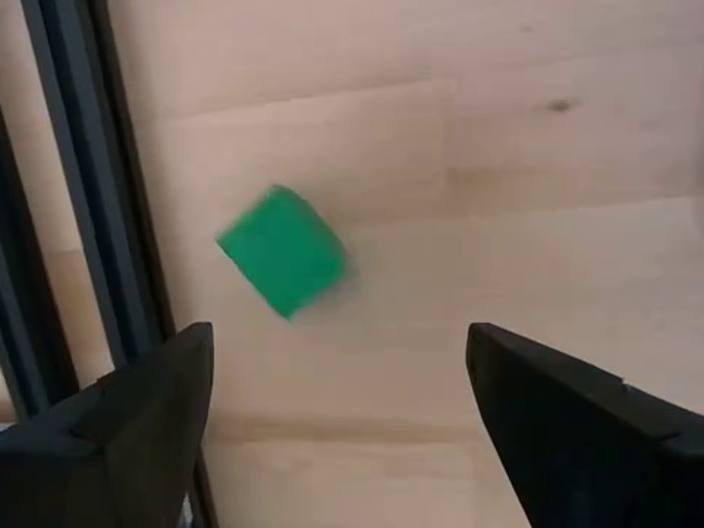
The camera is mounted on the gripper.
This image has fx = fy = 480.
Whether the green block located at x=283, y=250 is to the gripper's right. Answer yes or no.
no
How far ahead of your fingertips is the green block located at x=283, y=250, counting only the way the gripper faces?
Estimated 61 mm.
